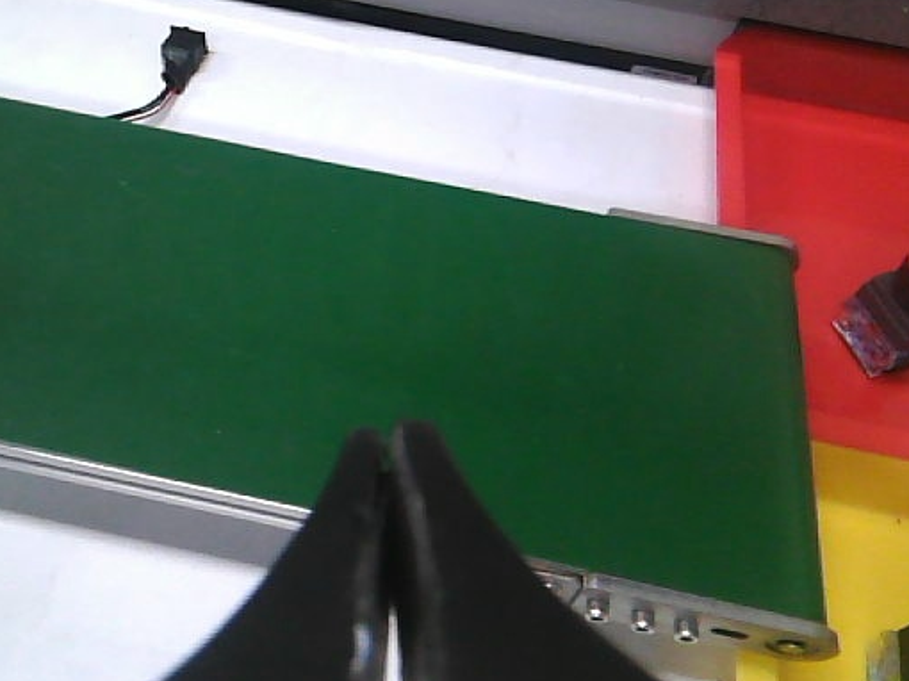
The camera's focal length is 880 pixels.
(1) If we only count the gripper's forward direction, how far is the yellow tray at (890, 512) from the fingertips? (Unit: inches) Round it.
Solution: Looks like 8 inches.
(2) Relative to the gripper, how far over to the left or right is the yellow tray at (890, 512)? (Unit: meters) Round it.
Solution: Roughly 0.20 meters right for the yellow tray at (890, 512).
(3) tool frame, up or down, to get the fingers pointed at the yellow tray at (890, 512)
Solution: In the gripper's frame, the vertical direction toward the yellow tray at (890, 512) is down.
